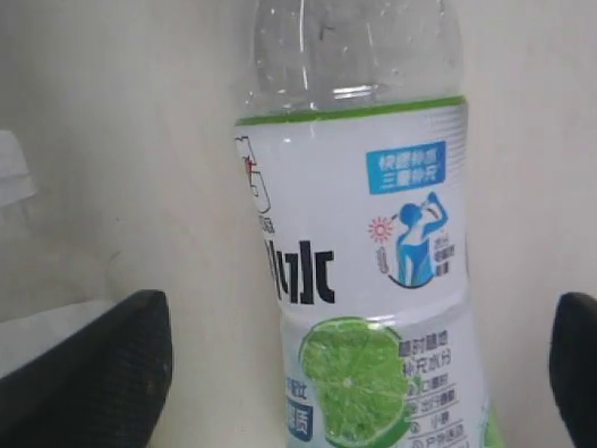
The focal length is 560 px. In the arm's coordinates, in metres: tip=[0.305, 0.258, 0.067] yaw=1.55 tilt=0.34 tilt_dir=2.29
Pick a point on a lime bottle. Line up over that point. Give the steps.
Lime bottle: pixel (358, 245)
Spot straight below the gripper: (344, 302)
Gap right in the picture ~ 0.004 m
Gap up in the picture ~ 0.015 m
Picture right, in the arm's axes = (cos(yaw), sin(yaw)) = (cos(1.55), sin(1.55)) = (0.021, 1.000)
Picture up, in the arm's axes = (-sin(yaw), cos(yaw)) = (-1.000, 0.021)
Move = gap right * picture right + gap up * picture up = 0.004 * (0.021, 1.000) + 0.015 * (-1.000, 0.021) = (-0.015, 0.004) m
New position = tip + move = (0.305, 0.258) + (-0.015, 0.004) = (0.290, 0.262) m
Length of the move = sqrt((-0.015)**2 + 0.004**2) = 0.016 m
Already lined up (within 0.02 m)? 0.016 < 0.02, so yes
